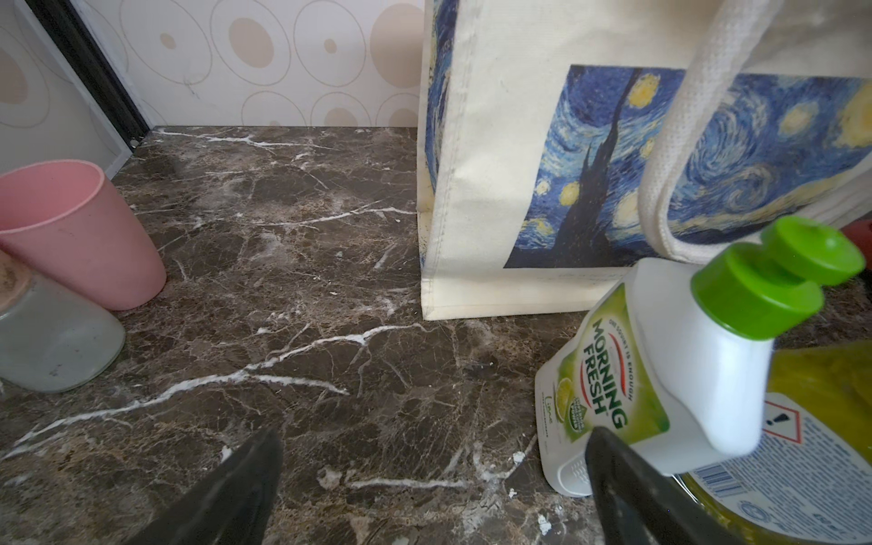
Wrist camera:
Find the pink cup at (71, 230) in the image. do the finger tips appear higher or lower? Lower
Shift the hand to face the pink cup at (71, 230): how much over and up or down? 25.0cm to the left / 1.7cm up
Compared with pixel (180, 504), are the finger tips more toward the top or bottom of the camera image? Top
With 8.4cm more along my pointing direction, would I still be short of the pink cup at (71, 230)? Yes
